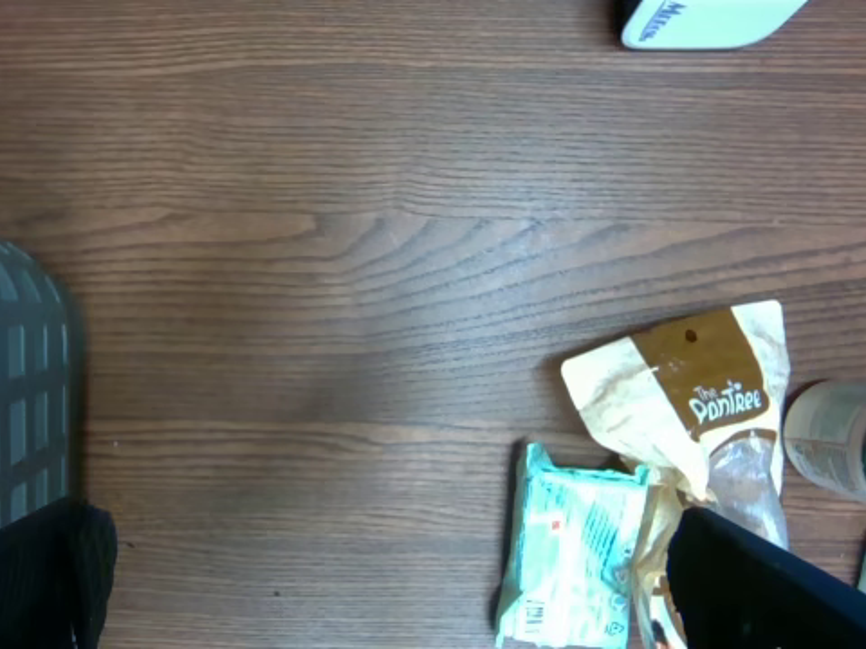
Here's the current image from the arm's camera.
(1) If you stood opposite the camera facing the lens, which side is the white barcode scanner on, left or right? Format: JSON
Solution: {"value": "left"}
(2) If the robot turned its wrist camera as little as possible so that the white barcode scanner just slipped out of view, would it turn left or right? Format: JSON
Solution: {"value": "left"}
